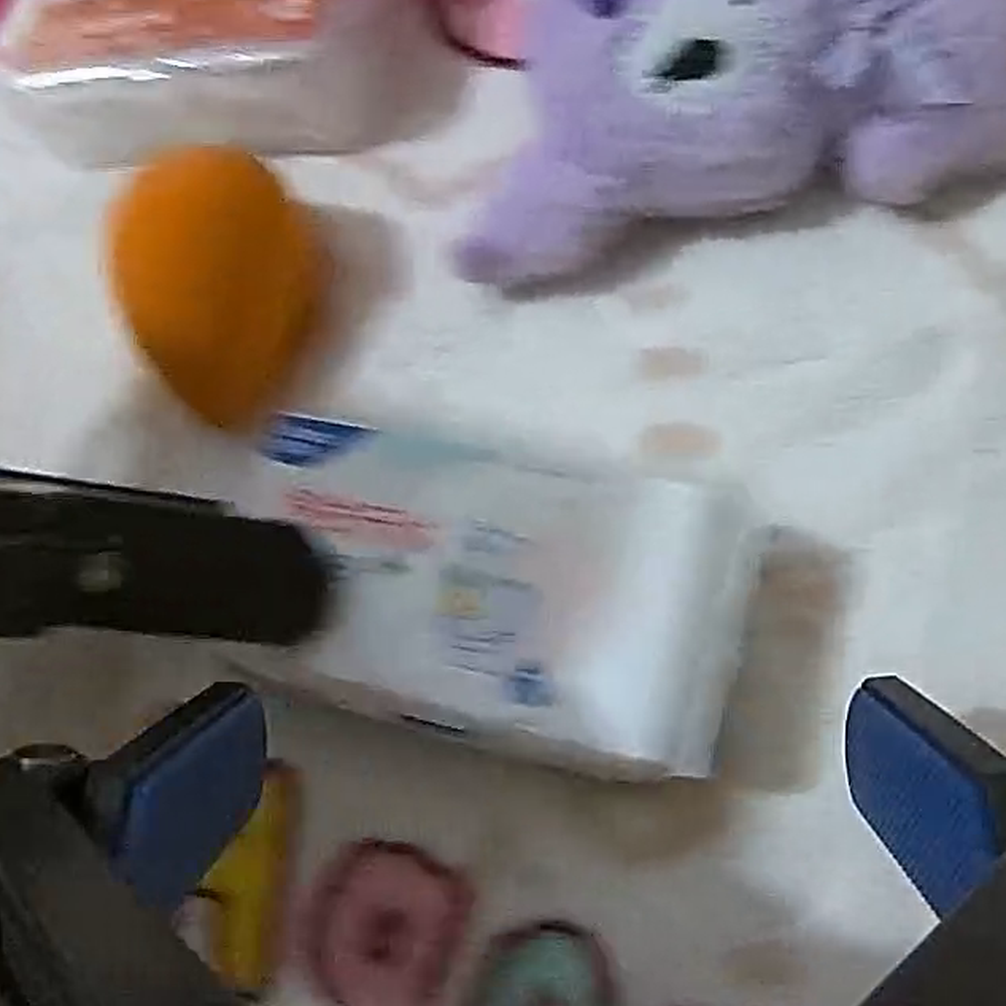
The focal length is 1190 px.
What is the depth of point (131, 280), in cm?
20.9
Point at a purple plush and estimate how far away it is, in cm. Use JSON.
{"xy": [725, 50], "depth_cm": 19.6}
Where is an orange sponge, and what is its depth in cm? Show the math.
Pixel: (216, 278)
Edge pixels: (139, 358), (299, 198)
Apparent size = sqrt((299 - 139)^2 + (358 - 198)^2) = 226 px
True size ≈ 4.3 cm
Depth = focal length * true size / apparent size = 1190 * 4.3 / 226 = 22.6 cm
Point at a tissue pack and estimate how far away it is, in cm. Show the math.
Pixel: (536, 606)
Edge pixels: (460, 736), (521, 444)
Apparent size = sqrt((521 - 460)^2 + (736 - 444)^2) = 298 px
True size ≈ 4.5 cm
Depth = focal length * true size / apparent size = 1190 * 4.5 / 298 = 18.0 cm
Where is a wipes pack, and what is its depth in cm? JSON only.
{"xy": [208, 16], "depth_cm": 23.6}
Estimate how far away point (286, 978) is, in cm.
16.8
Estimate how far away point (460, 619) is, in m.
0.17
